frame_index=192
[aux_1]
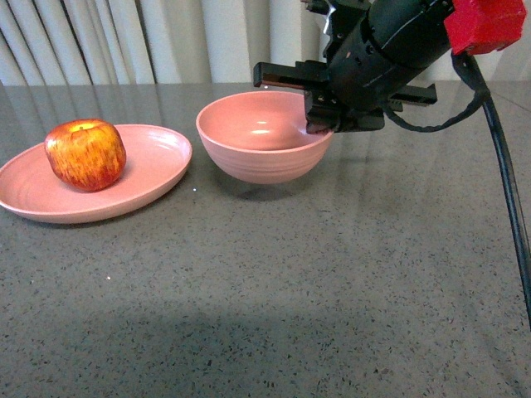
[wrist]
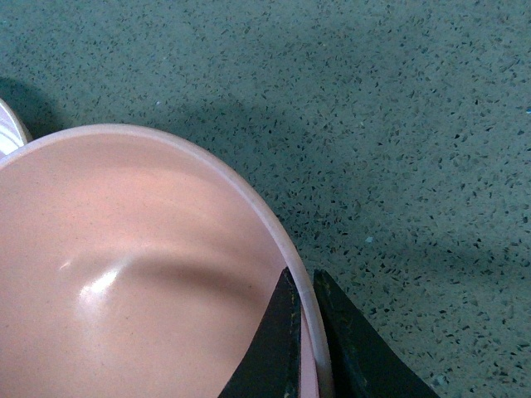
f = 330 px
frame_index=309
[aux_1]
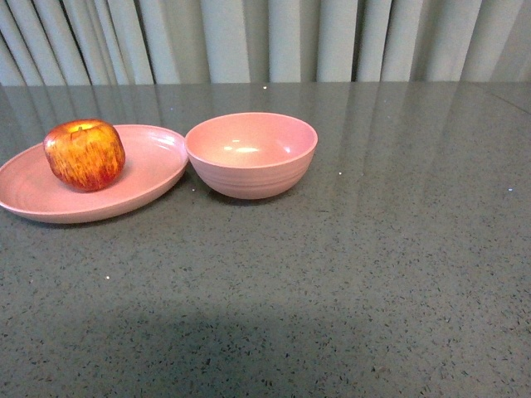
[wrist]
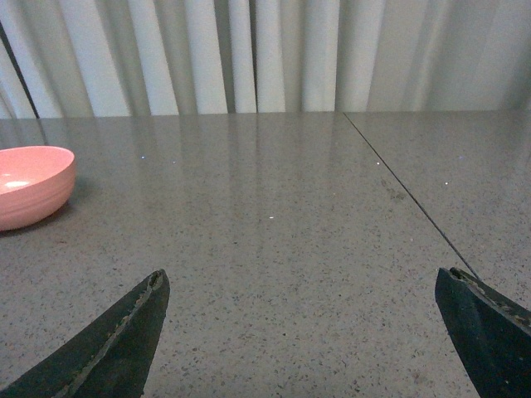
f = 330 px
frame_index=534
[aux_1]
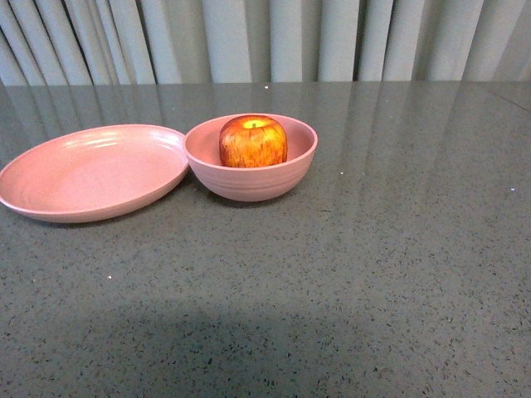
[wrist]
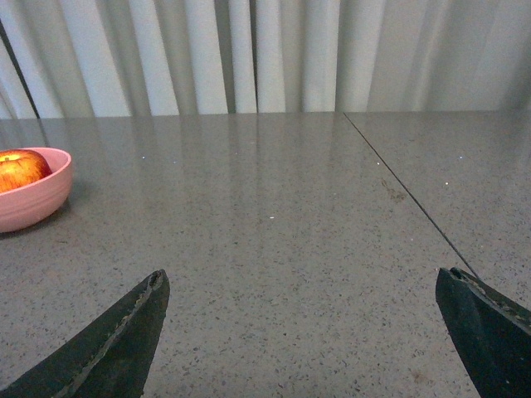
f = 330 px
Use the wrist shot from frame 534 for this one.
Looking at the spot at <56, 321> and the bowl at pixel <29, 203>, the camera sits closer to the spot at <56, 321>.
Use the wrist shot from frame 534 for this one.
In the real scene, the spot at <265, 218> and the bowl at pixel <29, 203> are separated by 9.1 inches, point to point.
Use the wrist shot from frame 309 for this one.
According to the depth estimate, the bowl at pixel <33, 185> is 12.1 inches from the camera.
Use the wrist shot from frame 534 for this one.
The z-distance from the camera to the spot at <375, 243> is 12.4 inches.
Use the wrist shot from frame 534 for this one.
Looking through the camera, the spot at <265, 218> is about 14.0 inches away.
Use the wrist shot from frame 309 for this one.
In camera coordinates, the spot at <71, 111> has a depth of 29.1 inches.
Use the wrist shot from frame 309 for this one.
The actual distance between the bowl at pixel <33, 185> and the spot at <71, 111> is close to 20.6 inches.
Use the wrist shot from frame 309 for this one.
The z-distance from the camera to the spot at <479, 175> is 17.4 inches.
